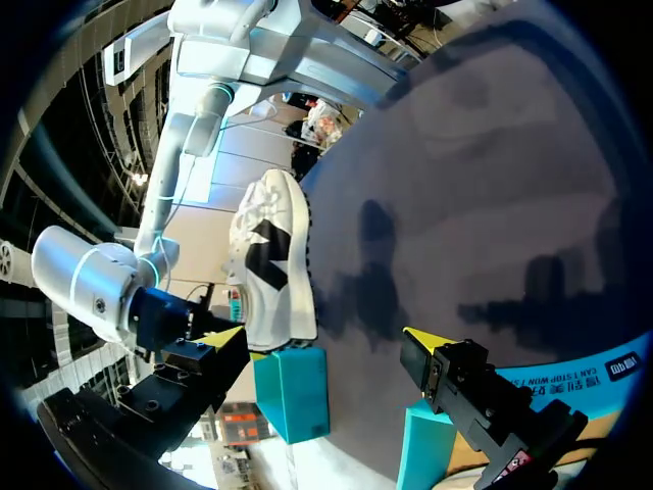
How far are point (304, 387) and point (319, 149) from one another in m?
2.504

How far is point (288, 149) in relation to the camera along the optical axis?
9.438 ft

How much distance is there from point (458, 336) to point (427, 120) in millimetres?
401

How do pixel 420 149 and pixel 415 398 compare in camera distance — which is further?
pixel 420 149

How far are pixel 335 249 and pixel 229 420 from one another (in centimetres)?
440.8

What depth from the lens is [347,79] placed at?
63.7cm

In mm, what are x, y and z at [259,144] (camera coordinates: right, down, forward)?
(-902, -1456, 2634)

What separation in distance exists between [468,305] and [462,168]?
0.218 metres

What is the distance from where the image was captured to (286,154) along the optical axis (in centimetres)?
284.9

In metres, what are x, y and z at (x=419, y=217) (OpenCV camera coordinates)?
(0.172, -0.058, 0.362)

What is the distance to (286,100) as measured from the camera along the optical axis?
2301 mm

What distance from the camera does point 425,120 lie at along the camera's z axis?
34.6 cm

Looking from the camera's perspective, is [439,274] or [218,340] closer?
[218,340]

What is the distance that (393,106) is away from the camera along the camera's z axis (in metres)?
0.428

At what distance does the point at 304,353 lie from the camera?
54.8 centimetres

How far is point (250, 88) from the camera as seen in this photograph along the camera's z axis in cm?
59.1

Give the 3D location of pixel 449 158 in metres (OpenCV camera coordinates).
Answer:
(0.216, -0.158, 0.306)

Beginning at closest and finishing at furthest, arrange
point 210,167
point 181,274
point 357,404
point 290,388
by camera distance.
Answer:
1. point 357,404
2. point 290,388
3. point 210,167
4. point 181,274

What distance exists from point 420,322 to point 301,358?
35.2 centimetres

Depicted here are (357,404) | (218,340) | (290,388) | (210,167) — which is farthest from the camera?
(210,167)

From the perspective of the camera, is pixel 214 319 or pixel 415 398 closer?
pixel 214 319

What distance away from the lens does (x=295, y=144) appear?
2819 mm

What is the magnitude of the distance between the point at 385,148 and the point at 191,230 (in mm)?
2231
